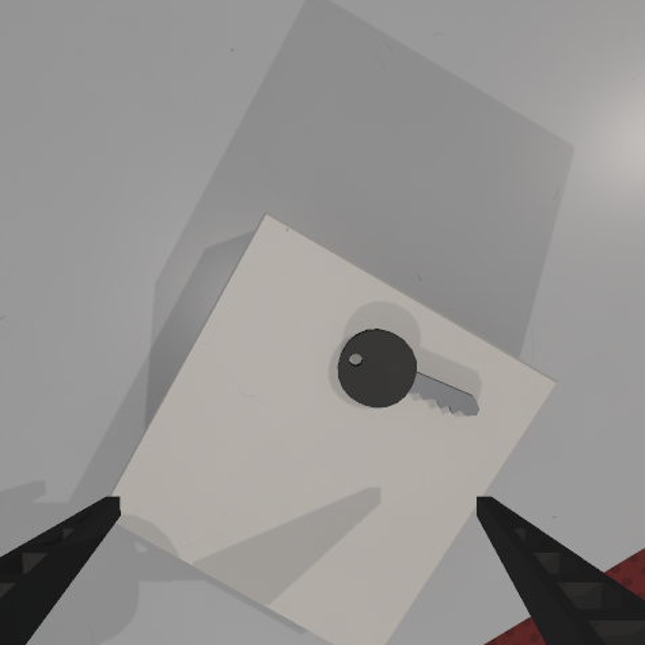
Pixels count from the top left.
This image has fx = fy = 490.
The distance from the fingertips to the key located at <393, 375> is 4.9 cm.
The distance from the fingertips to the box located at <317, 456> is 3.4 cm.
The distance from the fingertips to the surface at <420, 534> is 5.7 cm.
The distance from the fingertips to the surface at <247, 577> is 5.8 cm.
